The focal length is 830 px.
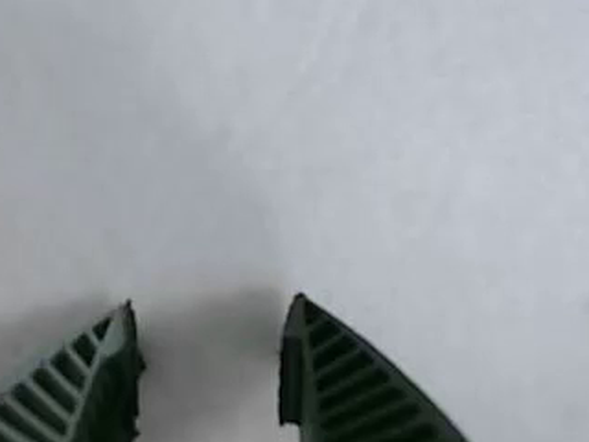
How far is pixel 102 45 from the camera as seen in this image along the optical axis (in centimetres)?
13.6

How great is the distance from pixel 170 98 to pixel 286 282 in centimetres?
3.8

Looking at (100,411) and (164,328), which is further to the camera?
(164,328)

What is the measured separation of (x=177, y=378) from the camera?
0.462 feet

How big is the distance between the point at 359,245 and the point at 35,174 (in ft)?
0.187

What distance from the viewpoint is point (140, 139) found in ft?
0.453

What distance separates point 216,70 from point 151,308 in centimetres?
4.2

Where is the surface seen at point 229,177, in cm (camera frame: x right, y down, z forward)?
(-1.1, -0.7, 14.0)

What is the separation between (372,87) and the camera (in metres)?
0.148

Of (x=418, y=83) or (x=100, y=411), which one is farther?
(x=418, y=83)

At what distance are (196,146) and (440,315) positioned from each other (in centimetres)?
5.3

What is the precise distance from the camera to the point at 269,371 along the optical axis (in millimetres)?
146

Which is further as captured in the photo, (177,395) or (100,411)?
(177,395)

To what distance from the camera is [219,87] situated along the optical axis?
14.0cm

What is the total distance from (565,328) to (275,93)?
6.8 cm

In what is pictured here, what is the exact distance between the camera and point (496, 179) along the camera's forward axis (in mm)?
155

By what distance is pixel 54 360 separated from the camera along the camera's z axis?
0.366 feet

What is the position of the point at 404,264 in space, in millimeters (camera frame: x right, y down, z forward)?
(19, 7, 150)

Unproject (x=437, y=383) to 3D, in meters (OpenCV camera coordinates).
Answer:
(0.025, 0.029, 0.154)

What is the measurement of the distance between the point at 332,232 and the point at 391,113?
0.024m

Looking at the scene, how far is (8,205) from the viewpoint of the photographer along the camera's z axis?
0.132 metres
